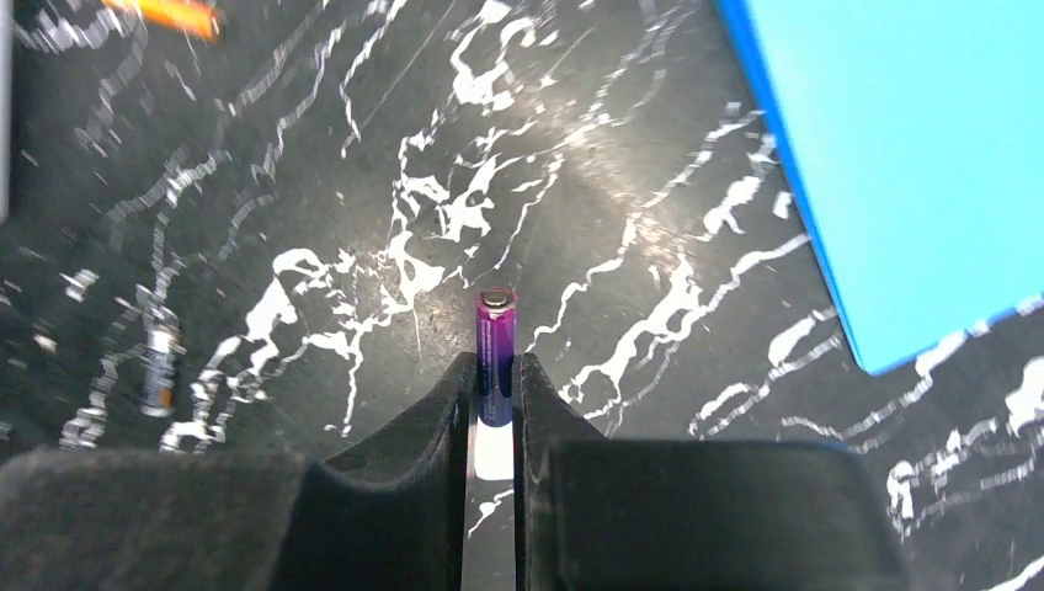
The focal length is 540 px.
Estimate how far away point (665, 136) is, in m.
0.225
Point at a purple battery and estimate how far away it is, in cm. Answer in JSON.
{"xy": [494, 302], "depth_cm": 13.3}
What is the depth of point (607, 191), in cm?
23.0
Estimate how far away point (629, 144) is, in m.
0.225
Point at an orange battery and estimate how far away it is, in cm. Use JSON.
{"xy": [204, 27], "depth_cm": 20.4}
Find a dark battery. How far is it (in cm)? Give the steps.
Pixel: (161, 350)
Opposite edges: (156, 416), (166, 309)
Apparent size = sqrt((166 - 156)^2 + (416 - 309)^2) = 107 px
True size: about 5.0 cm
Distance = focal length * true size / apparent size = 540 * 5.0 / 107 = 25.2 cm
